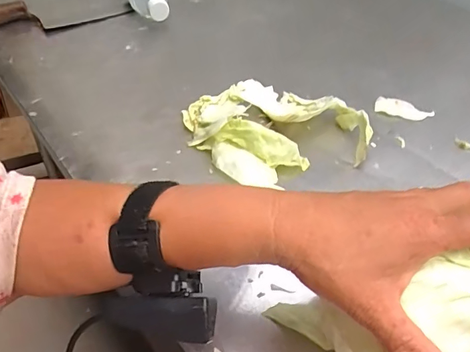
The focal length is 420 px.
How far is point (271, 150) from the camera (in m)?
0.491
